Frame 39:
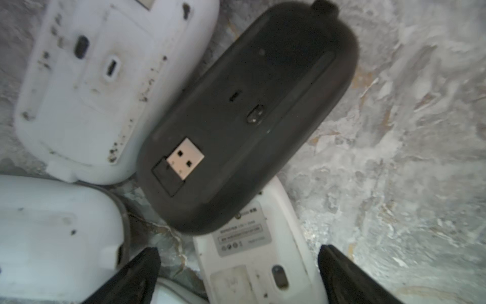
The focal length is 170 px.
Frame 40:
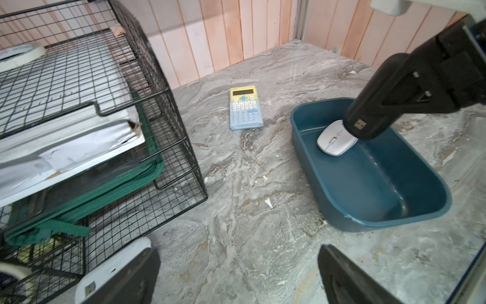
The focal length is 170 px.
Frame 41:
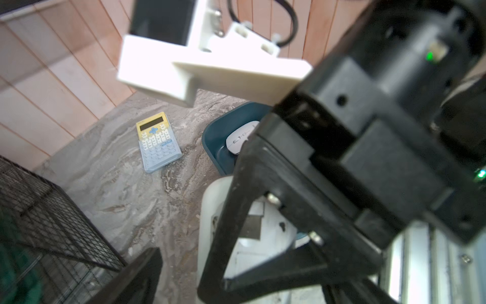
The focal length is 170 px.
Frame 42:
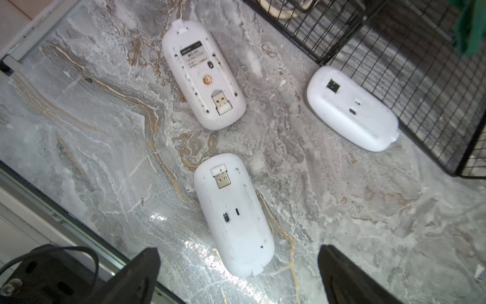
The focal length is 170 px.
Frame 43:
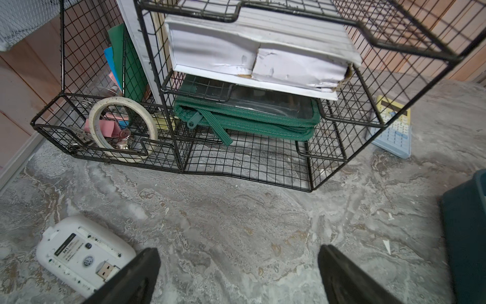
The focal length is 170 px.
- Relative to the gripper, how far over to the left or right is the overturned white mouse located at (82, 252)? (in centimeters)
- Around 17.2cm left.
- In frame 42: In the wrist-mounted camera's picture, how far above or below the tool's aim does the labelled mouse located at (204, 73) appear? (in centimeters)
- Nudge it 7.9cm up.
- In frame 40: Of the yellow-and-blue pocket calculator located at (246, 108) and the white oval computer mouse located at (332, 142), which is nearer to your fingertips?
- It's the white oval computer mouse that's closer.
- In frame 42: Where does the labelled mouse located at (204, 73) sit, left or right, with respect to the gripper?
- The answer is left.
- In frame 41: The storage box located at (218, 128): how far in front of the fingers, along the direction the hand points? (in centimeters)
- Roughly 27.0cm.
